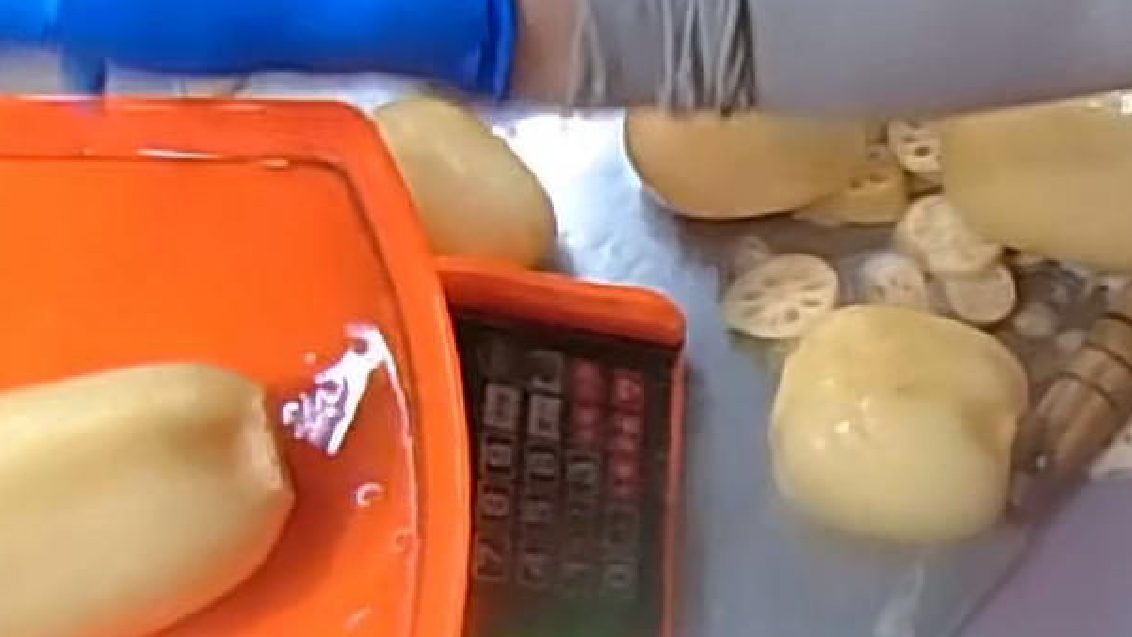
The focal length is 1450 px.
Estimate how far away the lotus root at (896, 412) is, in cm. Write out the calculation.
Opposite edges: (768, 425), (1022, 423)
Physical size ≈ 8.7 cm
Size in the image = sqrt((1022 - 768)^2 + (425 - 423)^2) = 254 px
Depth = focal length * physical size / size in the image = 1450 * 8.7 / 254 = 49.7 cm
